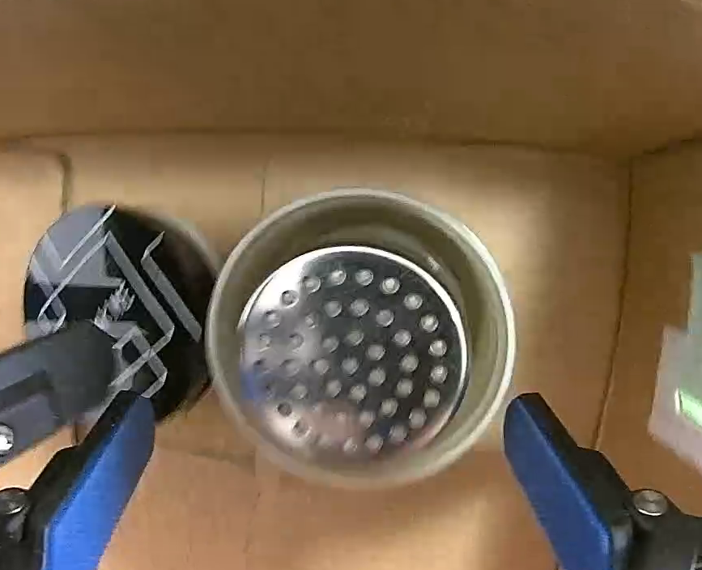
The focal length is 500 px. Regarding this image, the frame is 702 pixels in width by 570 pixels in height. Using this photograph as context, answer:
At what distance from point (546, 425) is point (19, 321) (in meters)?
0.19

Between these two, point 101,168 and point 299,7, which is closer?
point 299,7

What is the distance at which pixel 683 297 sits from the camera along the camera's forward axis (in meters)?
0.11

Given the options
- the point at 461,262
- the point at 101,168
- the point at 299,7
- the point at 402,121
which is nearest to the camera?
the point at 299,7

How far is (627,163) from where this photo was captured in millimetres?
135

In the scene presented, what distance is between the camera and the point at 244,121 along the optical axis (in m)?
0.13

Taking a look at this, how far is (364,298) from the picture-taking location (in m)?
0.09

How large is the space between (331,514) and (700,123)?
16.0 cm

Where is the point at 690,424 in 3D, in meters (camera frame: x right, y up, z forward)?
(0.082, -0.034, 0.098)

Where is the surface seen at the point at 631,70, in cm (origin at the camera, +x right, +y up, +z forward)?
(4.8, 3.6, 6.9)

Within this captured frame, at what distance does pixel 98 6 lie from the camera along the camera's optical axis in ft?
0.19

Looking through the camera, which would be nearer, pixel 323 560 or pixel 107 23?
pixel 107 23

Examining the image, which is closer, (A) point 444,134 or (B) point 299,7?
(B) point 299,7

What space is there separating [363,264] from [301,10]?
0.05m

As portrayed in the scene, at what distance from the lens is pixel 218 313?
10.3 cm

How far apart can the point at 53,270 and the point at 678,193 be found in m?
0.18

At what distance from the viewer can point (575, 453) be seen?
90 mm

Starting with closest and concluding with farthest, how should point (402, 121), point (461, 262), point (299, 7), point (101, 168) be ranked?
point (299, 7)
point (461, 262)
point (402, 121)
point (101, 168)

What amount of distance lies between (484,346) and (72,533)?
8.6cm

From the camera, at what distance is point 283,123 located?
133 millimetres

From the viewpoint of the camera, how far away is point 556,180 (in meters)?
0.14

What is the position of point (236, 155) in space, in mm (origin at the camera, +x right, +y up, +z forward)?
(-35, 40, 147)

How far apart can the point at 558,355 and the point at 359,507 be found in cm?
8.3
